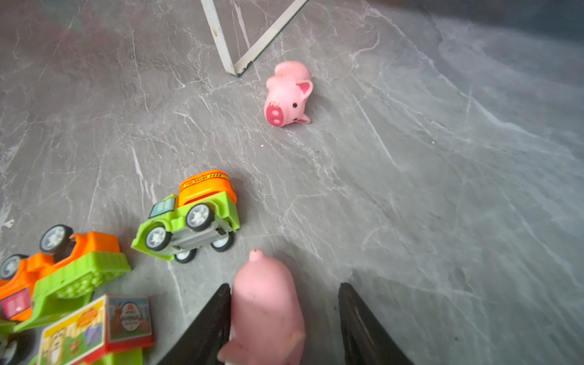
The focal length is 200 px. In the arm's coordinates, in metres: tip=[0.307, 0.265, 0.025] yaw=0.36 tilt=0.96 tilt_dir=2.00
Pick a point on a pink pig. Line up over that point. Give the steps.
Pink pig: pixel (265, 304)
Going straight down, the gripper lands at: (287, 295)
Error right in the picture ≈ -0.007 m
Error up in the picture ≈ -0.003 m
Picture right, in the arm's axes = (cos(yaw), sin(yaw)) = (cos(0.36), sin(0.36)) = (0.936, 0.352)
Picture up, in the arm's axes = (-sin(yaw), cos(yaw)) = (-0.352, 0.936)
Move = error right × picture right + error up × picture up = -0.007 × (0.936, 0.352) + (-0.003) × (-0.352, 0.936) = (-0.005, -0.005) m
New position = tip + move = (0.307, 0.265) + (-0.005, -0.005) = (0.302, 0.260) m
Length of the move = √((-0.005)² + (-0.005)²) = 0.007 m
Lined up before moving (within 0.02 m)? 0.007 < 0.02, so yes
